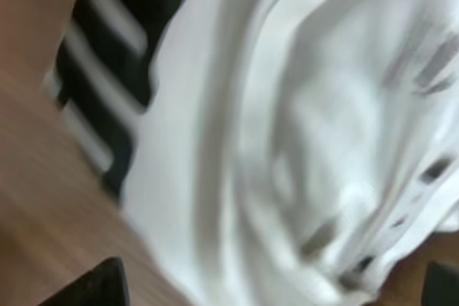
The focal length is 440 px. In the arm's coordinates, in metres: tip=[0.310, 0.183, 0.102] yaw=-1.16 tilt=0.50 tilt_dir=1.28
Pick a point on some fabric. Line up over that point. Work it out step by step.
Fabric: at (411, 8)
Spot straight below the gripper: (377, 177)
Error right in the image ≈ 0.012 m
Error up in the image ≈ 0.070 m
Image right, in the arm's axes = (cos(yaw), sin(yaw)) = (cos(-1.16), sin(-1.16)) = (0.399, -0.917)
Image up, in the arm's axes = (-sin(yaw), cos(yaw)) = (0.917, 0.399)
Move = error right * image right + error up * image up = 0.012 * (0.399, -0.917) + 0.070 * (0.917, 0.399) = (0.069, 0.017) m
Target = tip + move = (0.310, 0.183) + (0.069, 0.017) = (0.379, 0.200) m
Length of the move = sqrt(0.069^2 + 0.017^2) = 0.071 m
Lined up to begin with (within 0.02 m)? 0.071 >= 0.02, so no
